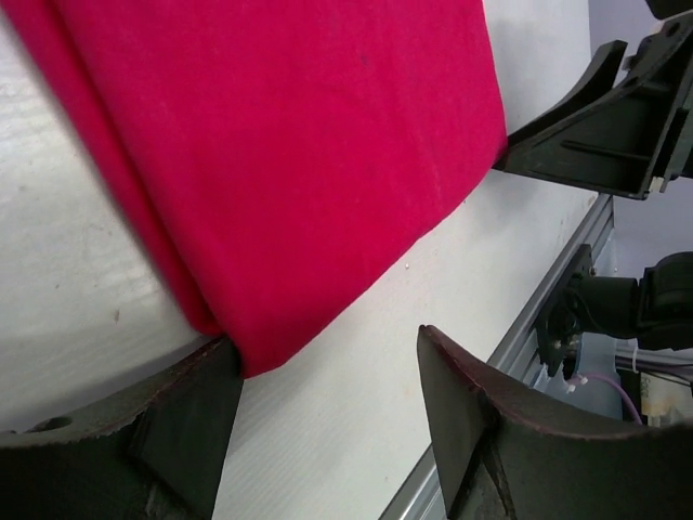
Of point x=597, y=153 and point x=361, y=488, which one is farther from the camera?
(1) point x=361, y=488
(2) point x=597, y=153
2
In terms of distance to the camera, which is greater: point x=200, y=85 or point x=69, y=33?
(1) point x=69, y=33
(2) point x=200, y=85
2
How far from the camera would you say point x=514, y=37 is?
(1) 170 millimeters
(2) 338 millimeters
2
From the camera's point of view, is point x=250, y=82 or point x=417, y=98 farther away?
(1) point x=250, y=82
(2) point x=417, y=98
2
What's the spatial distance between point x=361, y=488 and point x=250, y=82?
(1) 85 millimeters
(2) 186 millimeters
2
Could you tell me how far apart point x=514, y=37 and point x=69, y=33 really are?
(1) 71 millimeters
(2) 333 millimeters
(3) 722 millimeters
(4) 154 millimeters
2
